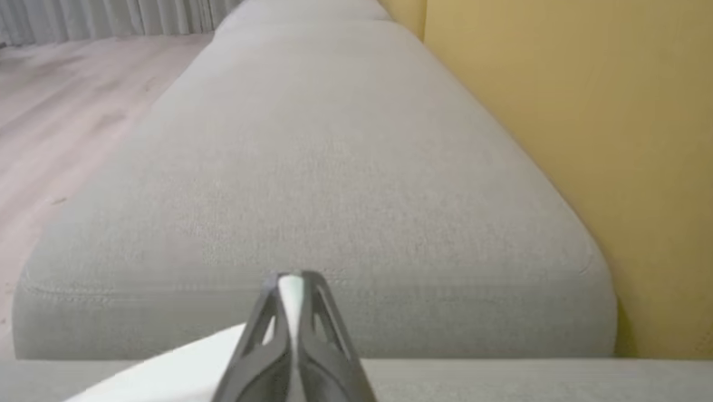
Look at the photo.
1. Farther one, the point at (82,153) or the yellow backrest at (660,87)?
The point at (82,153) is further.
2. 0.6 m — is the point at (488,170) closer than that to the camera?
yes
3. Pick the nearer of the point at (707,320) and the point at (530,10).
Should be the point at (707,320).
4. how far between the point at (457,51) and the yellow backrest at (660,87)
Around 0.612 m.
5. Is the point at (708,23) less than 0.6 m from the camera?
yes
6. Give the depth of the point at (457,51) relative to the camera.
Roughly 1.002 m from the viewpoint.
